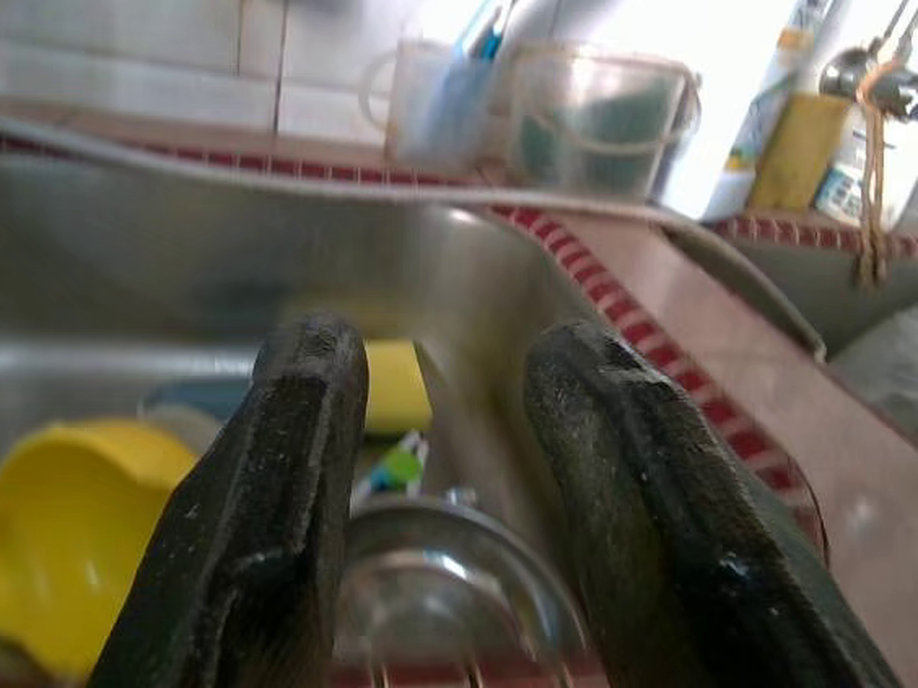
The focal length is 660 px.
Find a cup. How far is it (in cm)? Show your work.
Position in the image: (57, 534)
Opposite edges: (8, 640), (119, 419)
Span in the image = sqrt((119 - 8)^2 + (640 - 419)^2) = 247 px
True span ≈ 9.8 cm
Distance = focal length * true span / span in the image = 660 * 9.8 / 247 = 26.2 cm
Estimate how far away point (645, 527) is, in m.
0.06
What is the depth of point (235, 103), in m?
0.46
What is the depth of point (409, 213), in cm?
42.3
